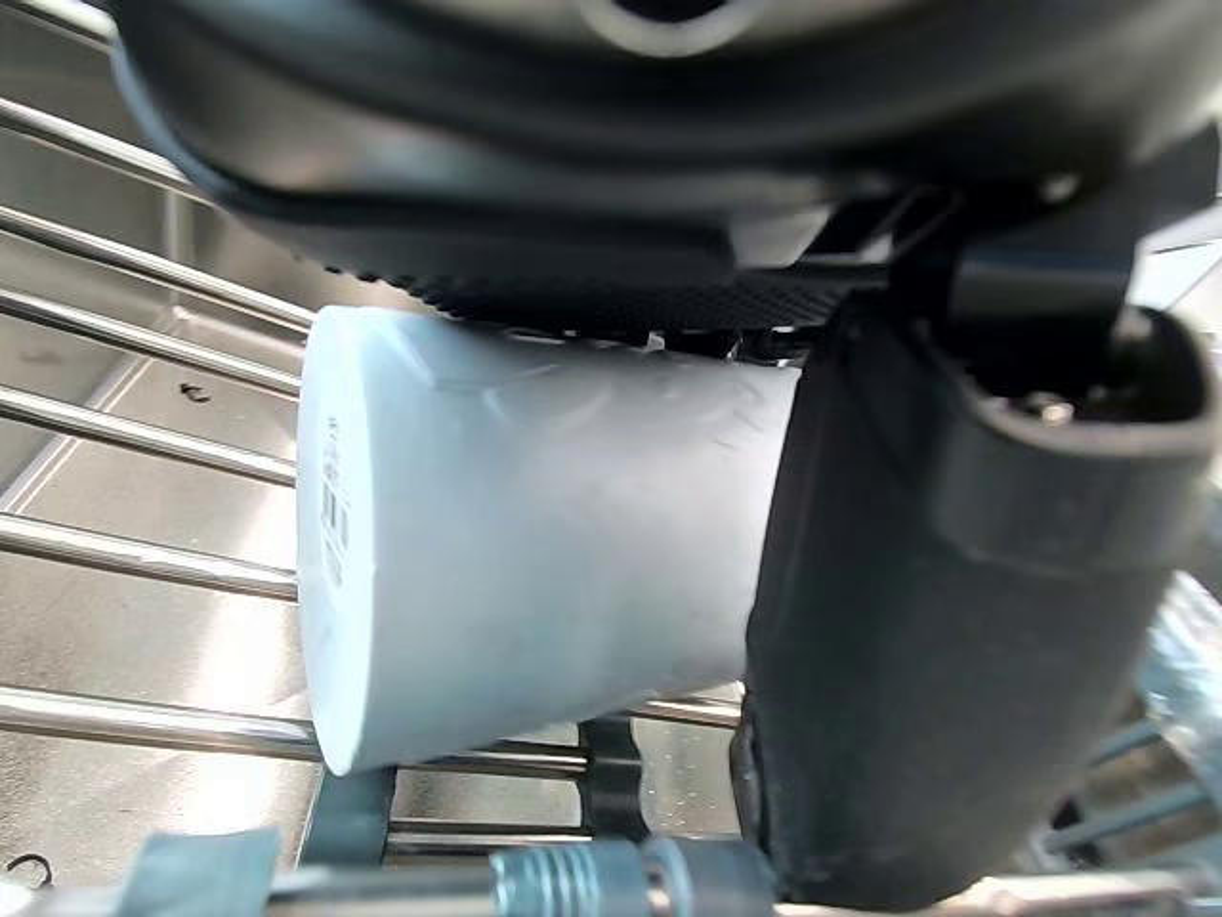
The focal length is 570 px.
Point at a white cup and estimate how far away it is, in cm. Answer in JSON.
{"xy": [516, 535], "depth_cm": 7.4}
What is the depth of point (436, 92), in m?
0.042
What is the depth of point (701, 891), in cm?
7.2
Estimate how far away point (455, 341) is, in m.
0.079
